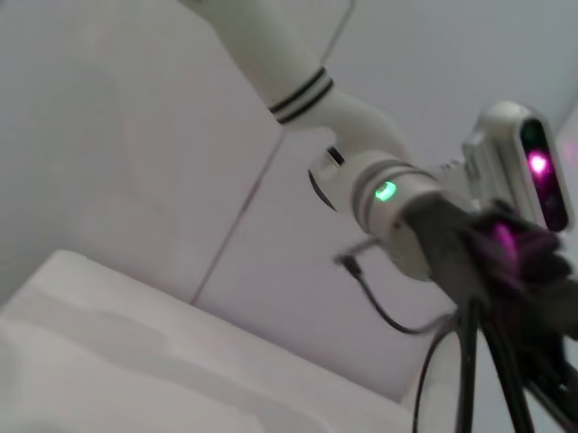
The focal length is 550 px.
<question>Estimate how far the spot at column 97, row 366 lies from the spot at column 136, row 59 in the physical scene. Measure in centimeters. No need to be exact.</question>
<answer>39 centimeters.</answer>
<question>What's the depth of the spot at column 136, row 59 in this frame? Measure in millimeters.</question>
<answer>686 millimeters.</answer>
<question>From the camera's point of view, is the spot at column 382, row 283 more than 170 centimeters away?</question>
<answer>No.</answer>
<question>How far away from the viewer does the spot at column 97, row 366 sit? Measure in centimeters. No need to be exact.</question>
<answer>49 centimeters.</answer>
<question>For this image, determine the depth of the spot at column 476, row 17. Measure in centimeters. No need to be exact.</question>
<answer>76 centimeters.</answer>
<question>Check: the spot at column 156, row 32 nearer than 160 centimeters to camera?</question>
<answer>Yes.</answer>
